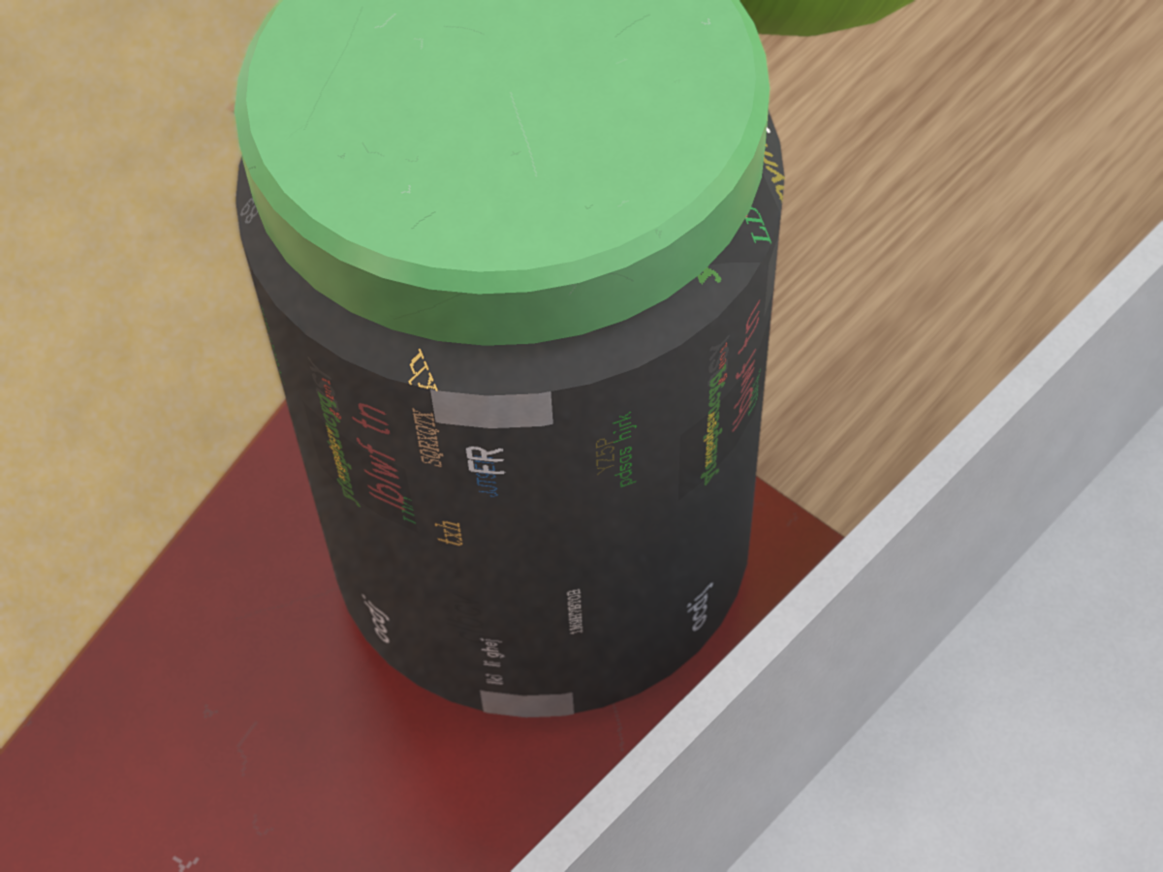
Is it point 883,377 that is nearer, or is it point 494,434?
point 494,434

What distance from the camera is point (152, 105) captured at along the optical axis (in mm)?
1343

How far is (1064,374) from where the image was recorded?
29.1cm

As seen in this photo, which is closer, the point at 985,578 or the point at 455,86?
the point at 455,86

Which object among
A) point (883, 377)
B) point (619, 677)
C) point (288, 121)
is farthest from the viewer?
point (883, 377)

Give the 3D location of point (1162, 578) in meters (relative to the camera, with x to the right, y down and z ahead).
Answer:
(0.109, 0.027, 0.346)

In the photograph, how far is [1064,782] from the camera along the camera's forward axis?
324 millimetres

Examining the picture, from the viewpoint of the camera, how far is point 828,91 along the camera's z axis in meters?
0.423

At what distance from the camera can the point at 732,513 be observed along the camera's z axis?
12.16 inches

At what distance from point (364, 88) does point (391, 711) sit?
132mm

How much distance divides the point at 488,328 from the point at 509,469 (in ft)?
0.096

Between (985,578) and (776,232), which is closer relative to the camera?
(776,232)

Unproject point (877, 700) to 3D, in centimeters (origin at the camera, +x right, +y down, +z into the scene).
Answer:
(5.3, 4.7, 32.8)

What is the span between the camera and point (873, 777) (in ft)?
1.069

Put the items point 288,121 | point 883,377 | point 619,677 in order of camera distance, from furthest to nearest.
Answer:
point 883,377, point 619,677, point 288,121

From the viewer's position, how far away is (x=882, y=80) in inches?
16.69

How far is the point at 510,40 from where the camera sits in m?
0.256

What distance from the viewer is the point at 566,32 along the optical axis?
257 millimetres

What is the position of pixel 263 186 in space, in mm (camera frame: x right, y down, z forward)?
(-42, -33, 244)

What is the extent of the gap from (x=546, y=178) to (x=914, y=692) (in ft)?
0.457

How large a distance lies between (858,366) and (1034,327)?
0.039 m

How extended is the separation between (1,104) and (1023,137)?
1.086 m

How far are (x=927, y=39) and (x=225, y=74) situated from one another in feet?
3.295
